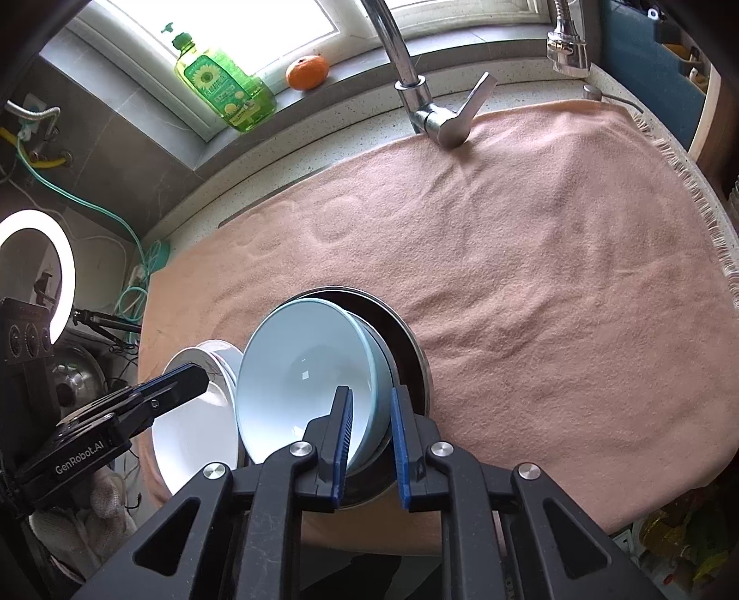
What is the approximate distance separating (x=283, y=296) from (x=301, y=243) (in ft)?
0.208

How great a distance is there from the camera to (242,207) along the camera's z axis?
1.483 feet

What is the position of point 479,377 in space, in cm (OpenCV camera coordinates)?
(8.0, 4.2, 19.6)

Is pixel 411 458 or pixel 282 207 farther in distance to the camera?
pixel 282 207

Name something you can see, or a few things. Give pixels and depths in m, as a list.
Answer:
- pale blue bowl (305, 383): 0.173 m
- dark bowl (407, 351): 0.156 m

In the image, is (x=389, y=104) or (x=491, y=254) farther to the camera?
(x=389, y=104)

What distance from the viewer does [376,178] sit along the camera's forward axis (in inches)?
11.51

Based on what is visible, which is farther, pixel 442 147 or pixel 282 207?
pixel 282 207

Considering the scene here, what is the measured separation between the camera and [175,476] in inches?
9.46

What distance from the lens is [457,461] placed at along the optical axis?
7.2 centimetres

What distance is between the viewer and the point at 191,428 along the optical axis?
0.892 ft

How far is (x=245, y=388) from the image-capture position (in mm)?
171

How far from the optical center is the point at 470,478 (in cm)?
6.4

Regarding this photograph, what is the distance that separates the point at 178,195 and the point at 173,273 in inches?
8.59

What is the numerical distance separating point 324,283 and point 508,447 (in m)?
0.215

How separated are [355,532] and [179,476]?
0.219 metres

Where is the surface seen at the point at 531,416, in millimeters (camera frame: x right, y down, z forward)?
(116, 69, 174)

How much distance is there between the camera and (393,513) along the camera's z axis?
0.624ft
